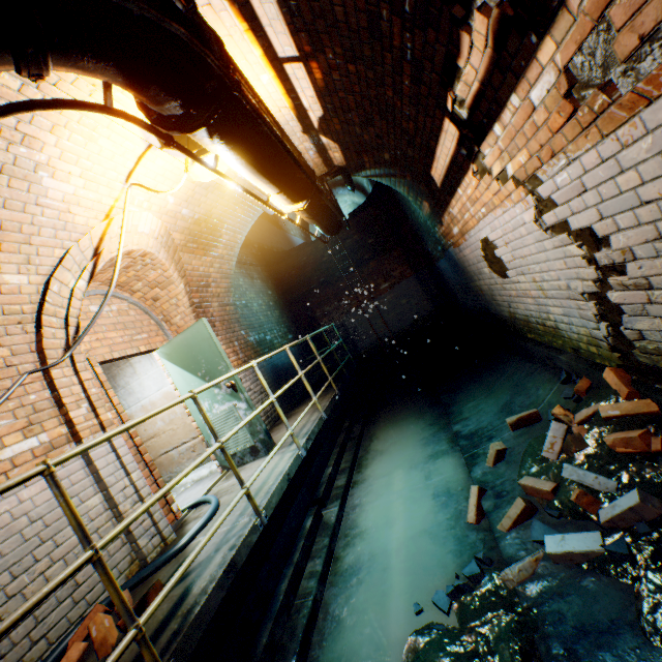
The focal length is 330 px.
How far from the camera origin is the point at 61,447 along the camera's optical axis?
3080 mm

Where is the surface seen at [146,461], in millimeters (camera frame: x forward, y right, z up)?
(3879, -2164, -1533)

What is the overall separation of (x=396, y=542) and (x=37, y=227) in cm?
455

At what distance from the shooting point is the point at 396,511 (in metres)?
3.66

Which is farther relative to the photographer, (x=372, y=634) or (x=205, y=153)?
(x=205, y=153)

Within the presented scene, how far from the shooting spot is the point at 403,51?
8.28 ft

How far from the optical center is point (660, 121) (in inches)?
50.9

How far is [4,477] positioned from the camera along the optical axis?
2.63 m

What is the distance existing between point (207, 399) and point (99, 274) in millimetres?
2169

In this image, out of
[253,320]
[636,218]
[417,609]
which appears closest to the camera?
[636,218]

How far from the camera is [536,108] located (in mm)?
1886

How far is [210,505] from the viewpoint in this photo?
3.89 meters

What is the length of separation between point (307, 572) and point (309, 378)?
6.42 meters

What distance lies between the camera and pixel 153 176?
398 cm

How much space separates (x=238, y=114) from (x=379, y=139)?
2.75 meters

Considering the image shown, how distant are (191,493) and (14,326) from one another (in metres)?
3.13

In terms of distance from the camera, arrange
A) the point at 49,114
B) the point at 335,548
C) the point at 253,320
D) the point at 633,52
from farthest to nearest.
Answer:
the point at 253,320 → the point at 335,548 → the point at 49,114 → the point at 633,52

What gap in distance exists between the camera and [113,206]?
3762 mm

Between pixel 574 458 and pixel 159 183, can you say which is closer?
pixel 574 458

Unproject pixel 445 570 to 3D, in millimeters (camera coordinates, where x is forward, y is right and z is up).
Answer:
(2631, 908, -1903)

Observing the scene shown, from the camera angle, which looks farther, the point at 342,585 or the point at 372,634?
the point at 342,585

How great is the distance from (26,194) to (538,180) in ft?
13.7

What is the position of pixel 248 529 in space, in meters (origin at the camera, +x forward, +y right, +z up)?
(2.76, -0.69, -1.65)
